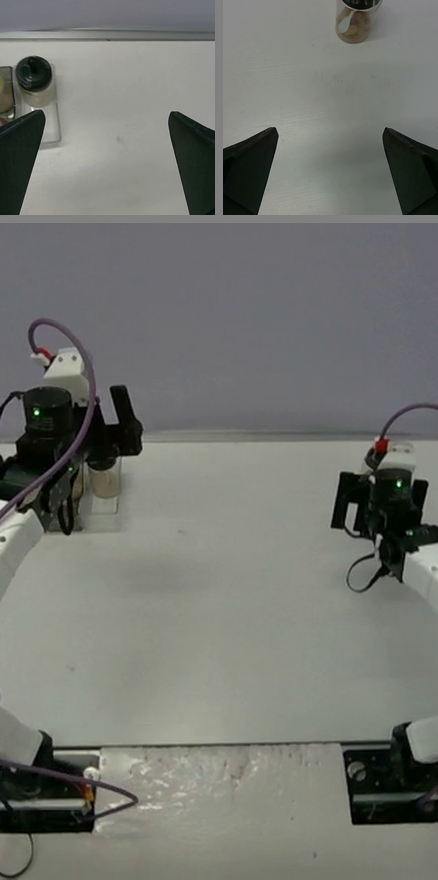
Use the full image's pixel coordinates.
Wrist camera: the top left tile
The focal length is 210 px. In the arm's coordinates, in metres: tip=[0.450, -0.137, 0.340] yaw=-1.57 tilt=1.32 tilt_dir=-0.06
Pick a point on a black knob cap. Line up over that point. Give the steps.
Black knob cap: pixel (33, 75)
Where the gripper would land: (74, 161)
Offset right in the image: about -0.089 m
Offset up in the image: about 0.126 m
Image right, in the arm's axes = (cos(yaw), sin(yaw)) = (cos(-1.57), sin(-1.57)) = (0.001, -1.000)
Image up, in the arm's axes = (-sin(yaw), cos(yaw)) = (1.000, 0.001)
Move = offset right * image right + offset up * image up = -0.089 * (0.001, -1.000) + 0.126 * (1.000, 0.001) = (0.126, 0.089) m
Goal = tip + move = (0.450, -0.137) + (0.126, 0.089) = (0.576, -0.048) m
Length of the move = sqrt(0.126^2 + 0.089^2) = 0.154 m
Already lined up (within 0.02 m)? 0.154 >= 0.02, so no
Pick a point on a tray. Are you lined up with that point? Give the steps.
Tray: pixel (55, 131)
Where the gripper would land: (74, 161)
Offset right in the image: about -0.046 m
Offset up in the image: about 0.059 m
Image right, in the arm's axes = (cos(yaw), sin(yaw)) = (cos(-1.57), sin(-1.57)) = (0.001, -1.000)
Image up, in the arm's axes = (-sin(yaw), cos(yaw)) = (1.000, 0.001)
Move = offset right * image right + offset up * image up = -0.046 * (0.001, -1.000) + 0.059 * (1.000, 0.001) = (0.059, 0.046) m
Goal = tip + move = (0.450, -0.137) + (0.059, 0.046) = (0.509, -0.091) m
Length of the move = sqrt(0.059^2 + 0.046^2) = 0.075 m
Lined up (within 0.02 m)? 0.075 >= 0.02, so no
